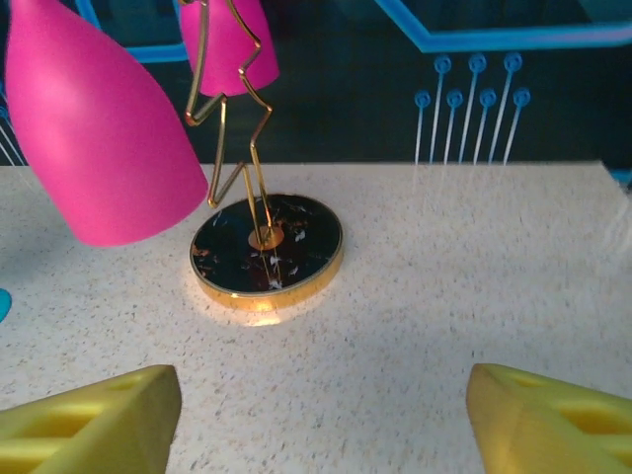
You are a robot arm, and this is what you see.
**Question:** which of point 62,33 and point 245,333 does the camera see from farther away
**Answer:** Point 245,333.

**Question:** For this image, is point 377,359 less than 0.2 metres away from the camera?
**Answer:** Nope.

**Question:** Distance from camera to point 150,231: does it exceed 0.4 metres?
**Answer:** Nope.

